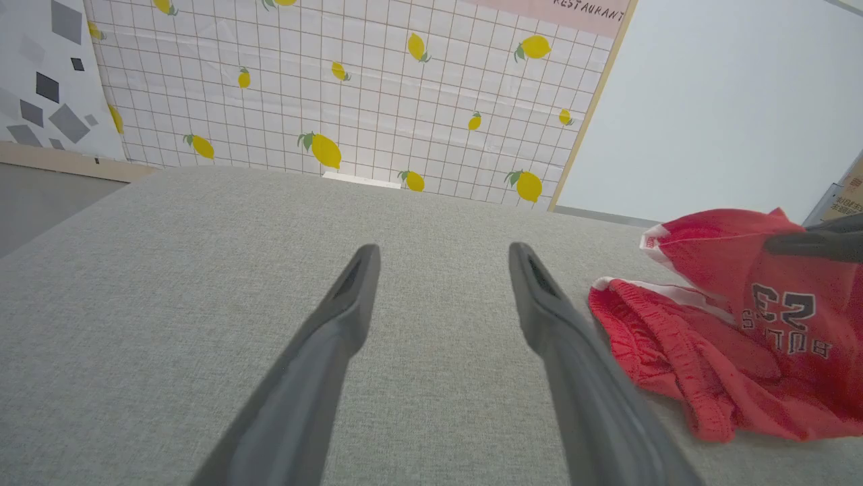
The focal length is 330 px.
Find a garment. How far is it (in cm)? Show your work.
Position in the image: (738, 345)
Edges: (725, 209), (725, 441)
Size in the image = 441 - 209 = 232 px
Physical size ≈ 14.6 cm
Distance = focal length · physical size / size in the image = 330 · 14.6 / 232 = 20.8 cm
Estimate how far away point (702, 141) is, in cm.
104.3
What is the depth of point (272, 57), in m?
0.779
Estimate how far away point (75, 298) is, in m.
0.217
